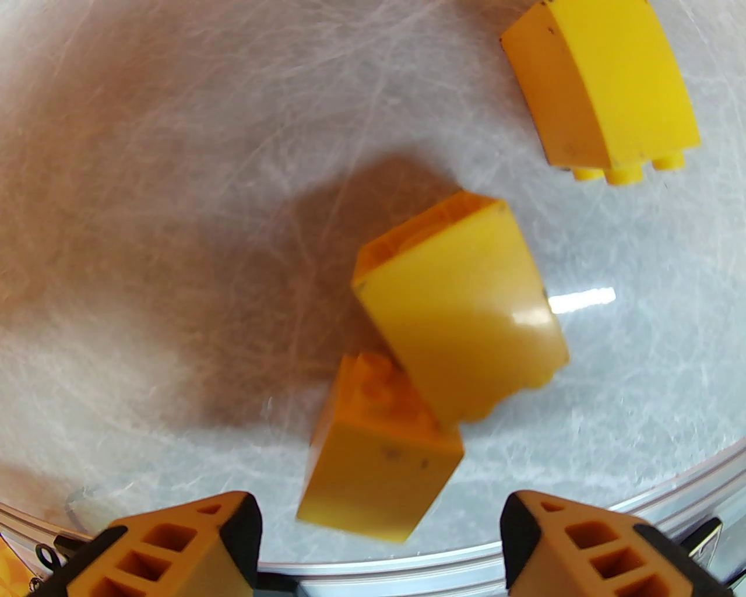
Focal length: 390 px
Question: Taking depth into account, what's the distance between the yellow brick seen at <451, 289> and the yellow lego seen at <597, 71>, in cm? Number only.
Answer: 5.4

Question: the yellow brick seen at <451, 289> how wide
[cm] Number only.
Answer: 3.2

